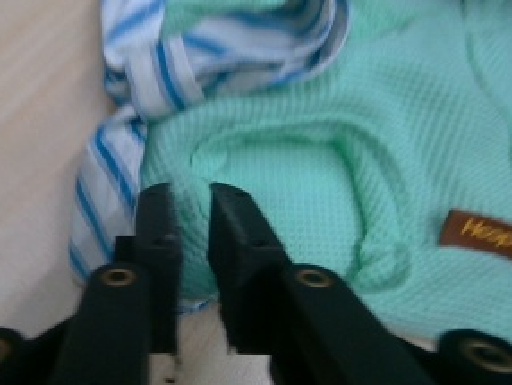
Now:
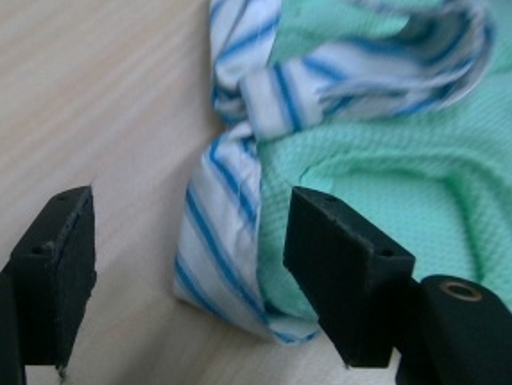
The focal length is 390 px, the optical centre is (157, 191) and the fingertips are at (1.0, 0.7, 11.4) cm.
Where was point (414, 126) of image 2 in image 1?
[291, 94]
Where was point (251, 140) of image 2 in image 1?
[138, 121]
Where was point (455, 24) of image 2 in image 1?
out of view
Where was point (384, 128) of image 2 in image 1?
[263, 99]
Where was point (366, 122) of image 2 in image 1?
[247, 95]
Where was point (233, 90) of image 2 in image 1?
[120, 71]
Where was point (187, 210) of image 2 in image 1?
[76, 198]
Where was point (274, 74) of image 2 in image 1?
[156, 53]
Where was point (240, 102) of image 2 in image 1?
[126, 84]
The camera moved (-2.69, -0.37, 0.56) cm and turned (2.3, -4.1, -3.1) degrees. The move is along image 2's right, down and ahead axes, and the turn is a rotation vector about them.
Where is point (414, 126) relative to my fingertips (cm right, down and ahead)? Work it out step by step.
In image 1: (291, 94)
Lens distortion: small
With the camera's turn undone = (291, 94) rotated by (-2.3, 4.1, 3.1) degrees = (326, 116)
Shift in x = 326 - 414 = -88 px
Pixels from centre = 326 - 157 = 169 px
Depth = (focal length * move right - pixels from centre * move ahead) / shift = (390 * (-2.69) - 169 * 0.56) / (-88) = (-1049.1 - 94.64) / (-88) = -1143.74 / (-88) = 13.0 cm
Right of the camera = (x - centre x) * depth / focal length = (414 - 157) * 13.0 / 390 = 8.6 cm
Down from the camera = (y - centre y) * depth / focal length = (126 - 191) * 13.0 / 390 = -2.2 cm
From the fingertips = (right, down, depth) - fingertips = (8.6, -2.2, 13.0) - (1.0, 0.7, 11.4) = (7.6, -2.9, 1.6) cm
Would the fingertips close on that exact spot? no
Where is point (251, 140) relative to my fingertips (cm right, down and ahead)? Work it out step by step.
In image 1: (138, 121)
Lens distortion: small
With the camera's turn undone = (138, 121) rotated by (-2.3, 4.1, 3.1) degrees = (169, 137)
Shift in x = 169 - 251 = -82 px
Pixels from centre = 169 - 157 = 12 px
Depth = (focal length * move right - pixels from centre * move ahead) / shift = (390 * (-2.69) - 12 * 0.56) / (-82) = (-1049.1 - 6.72) / (-82) = -1055.82 / (-82) = 12.9 cm
Right of the camera = (x - centre x) * depth / focal length = (251 - 157) * 12.9 / 390 = 3.1 cm
Down from the camera = (y - centre y) * depth / focal length = (140 - 191) * 12.9 / 390 = -1.7 cm
From the fingertips = (right, down, depth) - fingertips = (3.1, -1.7, 12.9) - (1.0, 0.7, 11.4) = (2.1, -2.4, 1.5) cm
Would the fingertips close on that exact spot? no
